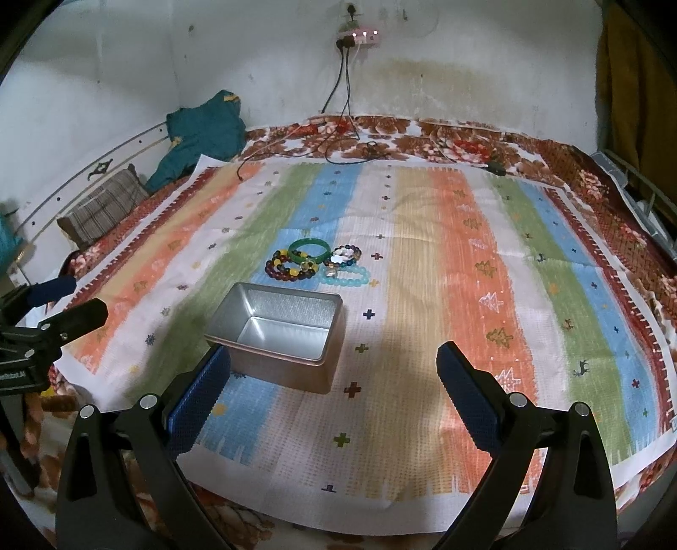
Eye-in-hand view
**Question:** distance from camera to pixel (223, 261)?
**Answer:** Roughly 45.6 centimetres

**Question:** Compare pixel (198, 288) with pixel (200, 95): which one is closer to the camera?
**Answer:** Pixel (198, 288)

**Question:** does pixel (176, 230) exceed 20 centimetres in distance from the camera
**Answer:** Yes

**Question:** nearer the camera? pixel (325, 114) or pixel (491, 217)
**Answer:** Pixel (491, 217)

